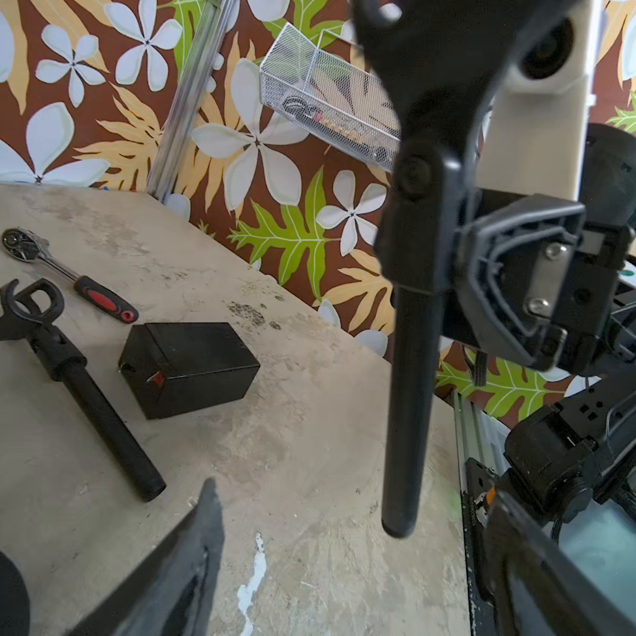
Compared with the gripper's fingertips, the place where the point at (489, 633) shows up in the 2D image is lower.
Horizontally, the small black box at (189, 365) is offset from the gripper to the left.
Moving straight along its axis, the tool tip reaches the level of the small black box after 0.196 m.
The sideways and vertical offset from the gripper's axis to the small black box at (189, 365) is 0.150 m to the left and 0.091 m down.
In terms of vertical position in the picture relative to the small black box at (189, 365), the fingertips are further down.
